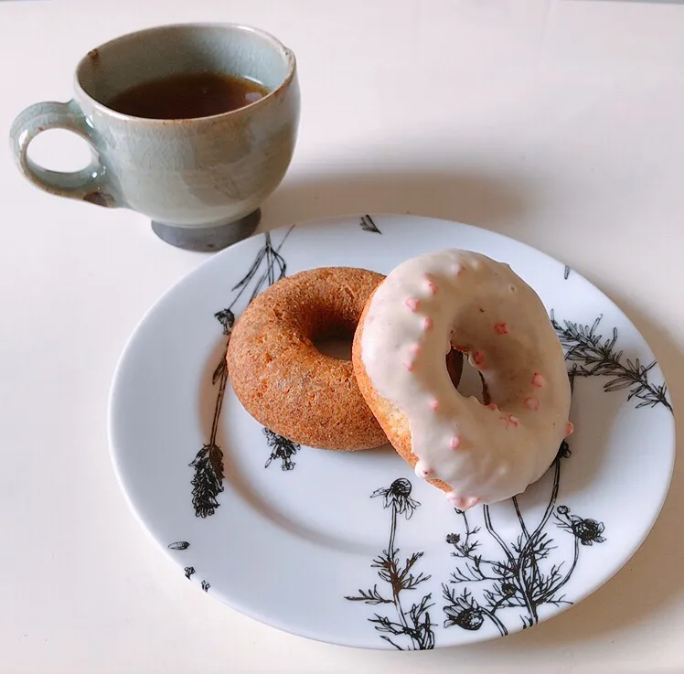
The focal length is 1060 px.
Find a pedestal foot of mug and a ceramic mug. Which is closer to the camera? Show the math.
Pedestal foot of mug: pixel (208, 233), depth ≈ 47.6 cm
Ceramic mug: pixel (175, 153), depth ≈ 41.9 cm
Depths: 41.9 < 47.6
Closer: ceramic mug
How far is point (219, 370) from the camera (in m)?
0.420
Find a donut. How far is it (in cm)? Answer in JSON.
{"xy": [491, 348], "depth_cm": 38.7}
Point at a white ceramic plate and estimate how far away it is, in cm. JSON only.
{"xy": [370, 498], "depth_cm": 38.1}
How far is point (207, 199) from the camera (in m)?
0.441
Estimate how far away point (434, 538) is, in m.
0.369
